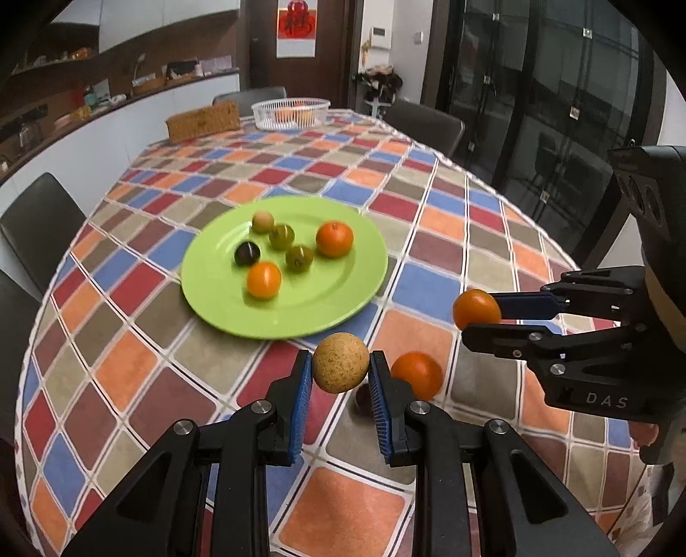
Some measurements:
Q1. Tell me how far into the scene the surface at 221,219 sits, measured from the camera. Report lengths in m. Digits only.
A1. 0.302

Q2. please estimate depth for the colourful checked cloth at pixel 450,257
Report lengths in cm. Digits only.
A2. 30.7

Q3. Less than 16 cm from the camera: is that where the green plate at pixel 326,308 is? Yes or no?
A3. no

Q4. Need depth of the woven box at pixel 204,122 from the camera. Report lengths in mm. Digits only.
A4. 649

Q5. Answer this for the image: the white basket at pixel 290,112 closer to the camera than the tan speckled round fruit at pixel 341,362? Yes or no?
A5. no

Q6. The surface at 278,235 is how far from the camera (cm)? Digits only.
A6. 27.4

